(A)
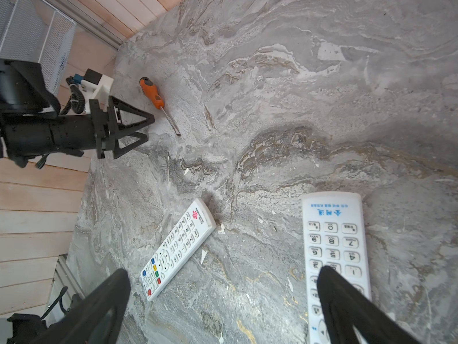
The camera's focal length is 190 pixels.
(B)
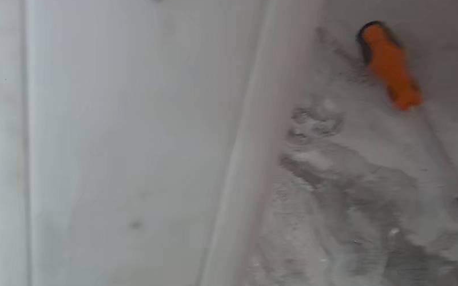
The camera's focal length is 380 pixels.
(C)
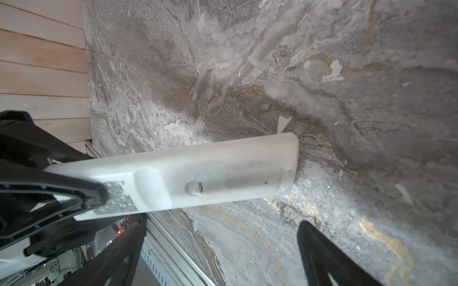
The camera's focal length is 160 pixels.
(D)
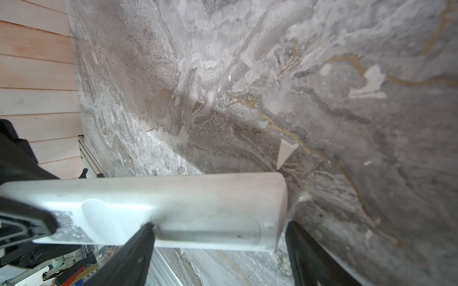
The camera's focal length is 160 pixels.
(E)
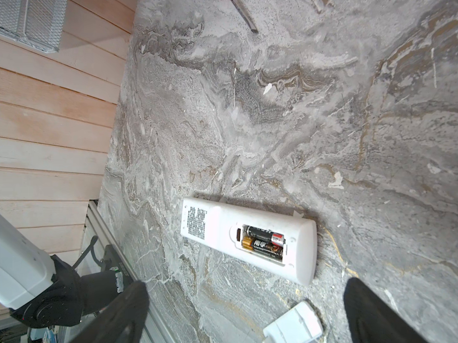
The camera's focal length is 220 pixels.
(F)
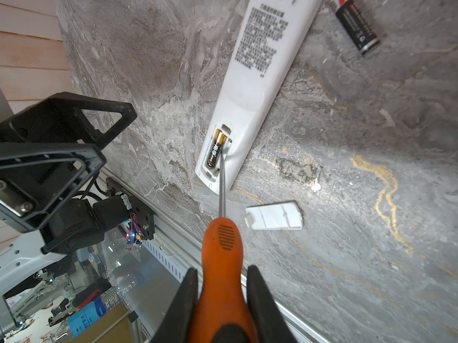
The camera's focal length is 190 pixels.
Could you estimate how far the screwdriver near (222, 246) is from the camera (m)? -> About 0.10 m
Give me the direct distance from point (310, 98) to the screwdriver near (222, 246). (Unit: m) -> About 0.12 m
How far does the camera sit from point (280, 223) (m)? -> About 0.20 m
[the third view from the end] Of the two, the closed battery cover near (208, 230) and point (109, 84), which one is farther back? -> Point (109, 84)
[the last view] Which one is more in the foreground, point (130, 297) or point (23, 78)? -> Point (23, 78)
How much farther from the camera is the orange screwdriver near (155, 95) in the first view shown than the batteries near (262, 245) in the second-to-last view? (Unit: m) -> 0.21 m
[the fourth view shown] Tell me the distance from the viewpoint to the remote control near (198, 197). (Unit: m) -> About 0.08 m
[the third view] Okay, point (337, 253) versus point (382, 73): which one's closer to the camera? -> Point (337, 253)
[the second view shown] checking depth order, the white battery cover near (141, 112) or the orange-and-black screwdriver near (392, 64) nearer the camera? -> The white battery cover
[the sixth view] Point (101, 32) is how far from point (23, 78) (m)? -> About 0.33 m
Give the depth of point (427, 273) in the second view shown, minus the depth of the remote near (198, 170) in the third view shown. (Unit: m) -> 0.24 m
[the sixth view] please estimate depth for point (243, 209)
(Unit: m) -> About 0.22 m
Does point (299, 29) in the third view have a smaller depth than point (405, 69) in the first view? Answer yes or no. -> Yes
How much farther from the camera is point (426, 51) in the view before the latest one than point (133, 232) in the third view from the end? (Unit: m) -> 0.04 m
